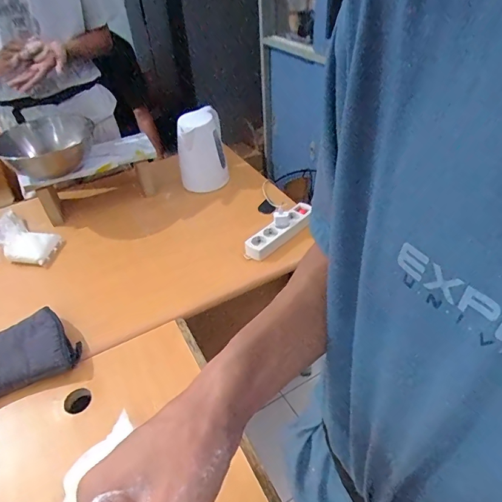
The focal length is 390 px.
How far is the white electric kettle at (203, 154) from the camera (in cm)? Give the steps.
Opposite edges: (193, 110), (208, 192)
Physical size ≈ 27.4 cm
Size in the image = √((208 − 193)² + (192 − 110)²) = 83 px
Depth = focal length × physical size ÷ size in the image = 390 × 27.4 ÷ 83 = 128.7 cm
